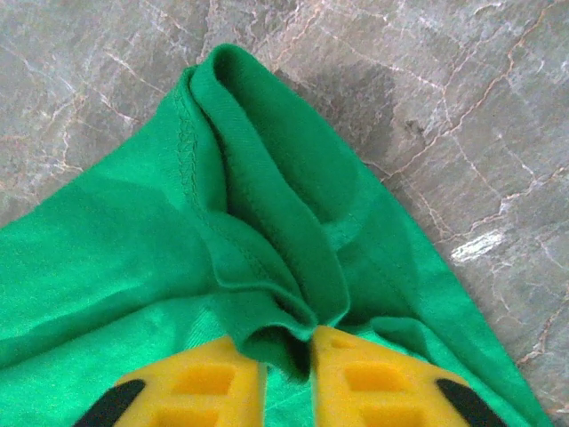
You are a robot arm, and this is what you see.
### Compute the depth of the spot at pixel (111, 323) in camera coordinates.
5.4 inches

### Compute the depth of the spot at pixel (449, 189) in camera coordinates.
4.5 inches

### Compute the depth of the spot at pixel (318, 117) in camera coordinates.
4.2 inches

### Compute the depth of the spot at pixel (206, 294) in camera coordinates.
5.1 inches

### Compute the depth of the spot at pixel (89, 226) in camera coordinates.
5.1 inches

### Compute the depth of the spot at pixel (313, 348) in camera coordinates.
3.2 inches

